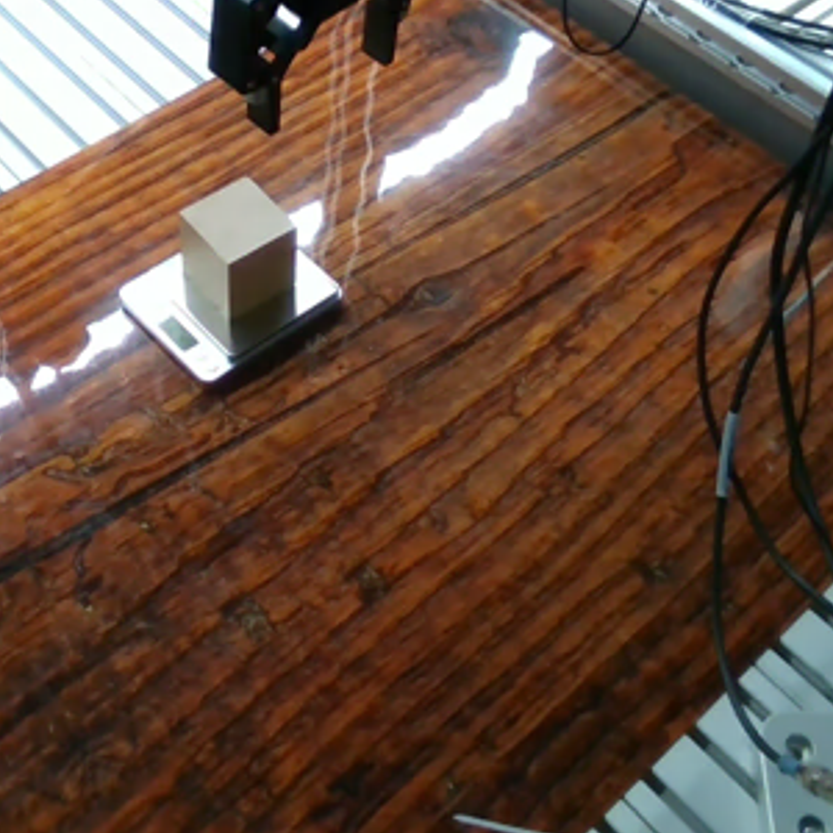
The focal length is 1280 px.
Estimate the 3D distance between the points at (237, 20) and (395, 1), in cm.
11.5
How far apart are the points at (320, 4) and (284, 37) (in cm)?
2.5
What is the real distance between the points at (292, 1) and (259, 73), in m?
0.04
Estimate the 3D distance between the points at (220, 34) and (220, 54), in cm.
1.5
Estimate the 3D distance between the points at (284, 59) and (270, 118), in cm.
4.0
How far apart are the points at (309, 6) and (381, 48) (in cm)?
10.0
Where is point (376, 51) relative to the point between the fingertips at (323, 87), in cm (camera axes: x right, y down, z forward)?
3.2, -2.4, 1.5
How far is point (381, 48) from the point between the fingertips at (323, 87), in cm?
4.3
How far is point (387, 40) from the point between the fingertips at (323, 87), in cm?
4.6
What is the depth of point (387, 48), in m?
0.75
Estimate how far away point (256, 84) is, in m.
0.69
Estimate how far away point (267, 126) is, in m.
0.72
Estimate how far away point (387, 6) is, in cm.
73.0
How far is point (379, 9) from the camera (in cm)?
73.6
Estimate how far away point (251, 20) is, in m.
0.64
